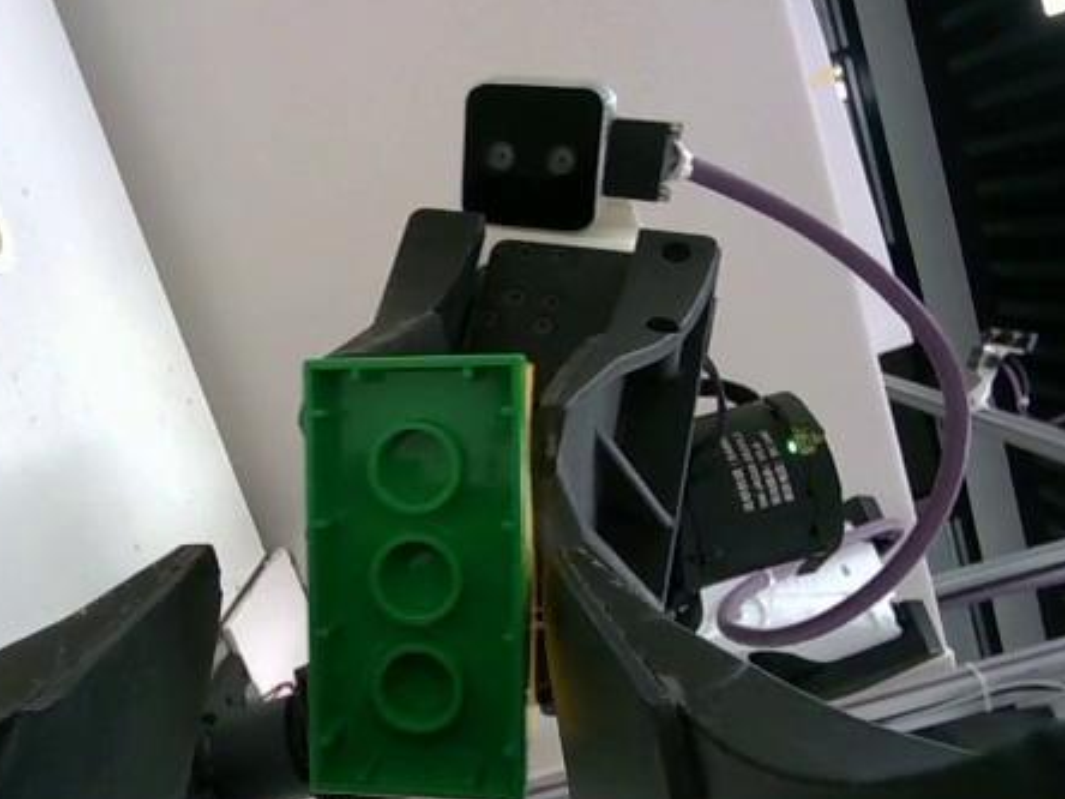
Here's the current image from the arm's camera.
Input: Is the width of the green lego at (416, 437) above 0.7 inches? Reply YES or NO.
Output: YES
